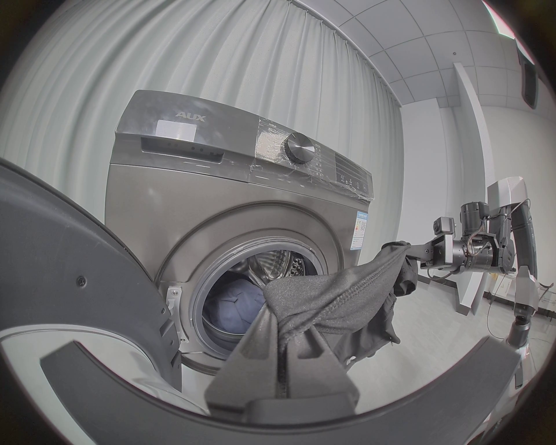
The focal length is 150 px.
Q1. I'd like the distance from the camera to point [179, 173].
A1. It's about 0.181 m away.

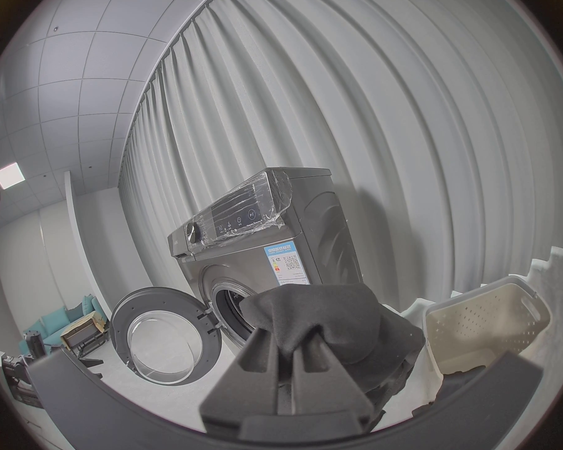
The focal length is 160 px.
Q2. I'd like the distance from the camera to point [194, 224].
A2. It's about 0.407 m away.

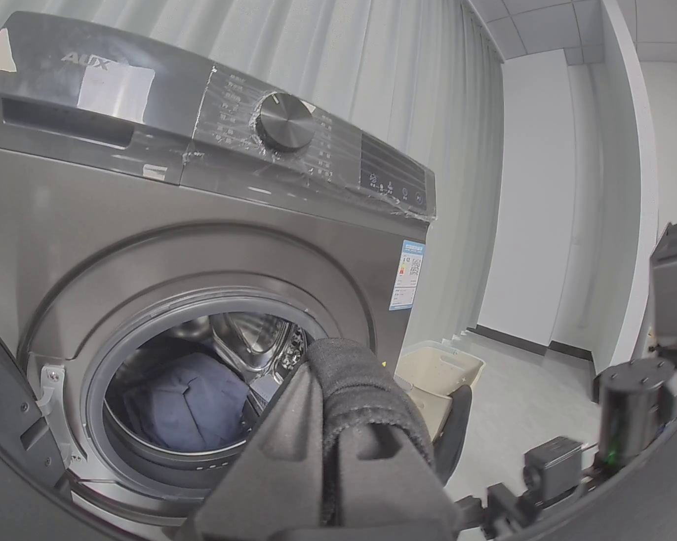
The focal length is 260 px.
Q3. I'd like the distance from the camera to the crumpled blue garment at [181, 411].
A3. It's about 0.408 m away.

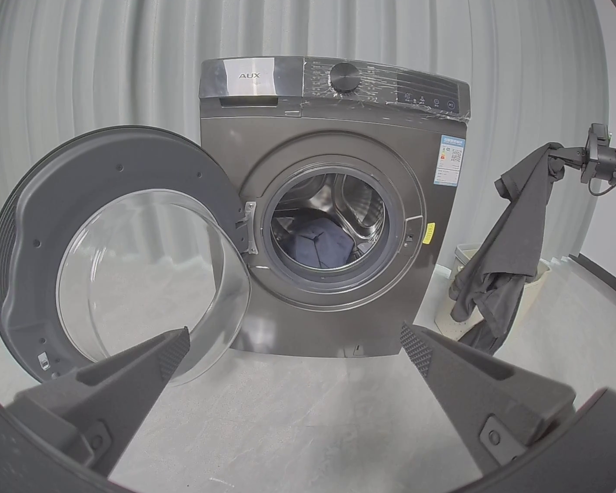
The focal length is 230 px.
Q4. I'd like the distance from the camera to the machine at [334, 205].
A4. It's about 0.781 m away.

